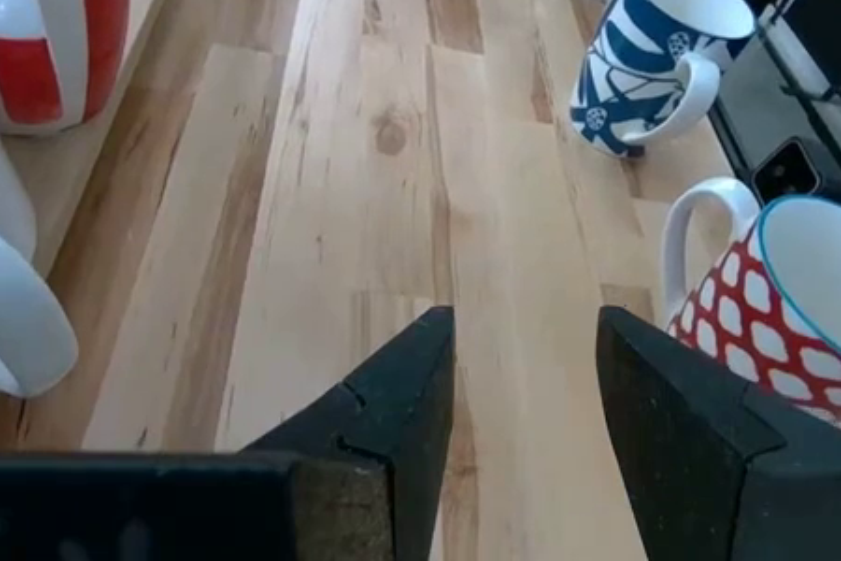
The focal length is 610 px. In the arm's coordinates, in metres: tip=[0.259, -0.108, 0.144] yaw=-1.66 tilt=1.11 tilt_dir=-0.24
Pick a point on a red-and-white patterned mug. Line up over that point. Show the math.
Red-and-white patterned mug: pixel (812, 292)
Going straight down, the gripper lands at: (387, 556)
Error right in the picture ≈ 0.163 m
Error up in the picture ≈ 0.098 m
Picture right, in the arm's axes = (cos(yaw), sin(yaw)) = (cos(-1.66), sin(-1.66)) = (-0.089, -0.996)
Picture up, in the arm's axes = (-sin(yaw), cos(yaw)) = (0.996, -0.089)
Move = error right · picture right + error up · picture up = 0.163 · (-0.089, -0.996) + 0.098 · (0.996, -0.089) = (0.083, -0.171) m
Target = tip + move = (0.259, -0.108) + (0.083, -0.171) = (0.342, -0.279) m
Length of the move = √(0.083² + (-0.171)²) = 0.190 m
Lined up before the move (within 0.02 m)? 0.190 ≥ 0.02, so no
